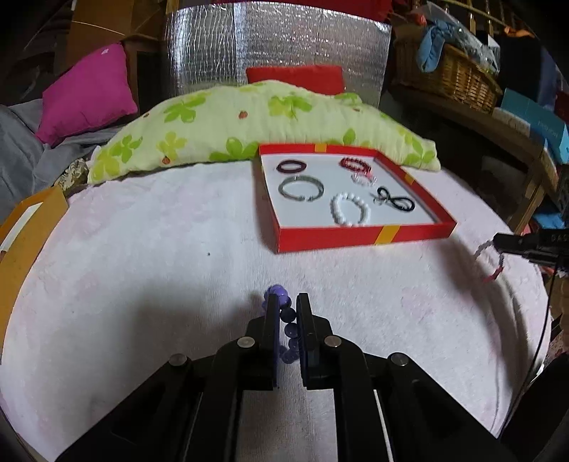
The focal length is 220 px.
How far away does the spot at pixel column 366, row 84 sit from the point where this was shot? (in inches) Leave out the unit.
Answer:
30.2
Quick one: the spot at pixel column 340, row 114 or the spot at pixel column 353, row 352, which is farther out from the camera?
Answer:
spot at pixel column 340, row 114
If I'm looking through this camera, how far away is the spot at pixel column 390, row 327? (in inches) Leave out the unit.
Answer:
6.6
How far is the spot at pixel column 388, row 334 from me, looking through this camera? (in inches) Leave out the unit.
Answer:
6.4
How far away from the viewer does the spot at pixel column 369, row 90 sit? (in inches) Leave out the unit.
Answer:
30.8
Camera-to-spot at pixel column 437, row 190 range? (in inches) Leave out the unit.
Answer:
15.9
Estimate the real-world distance between the spot at pixel column 340, row 114 and the spot at pixel column 353, row 352. (in inches) Leave out the unit.
Answer:
18.7
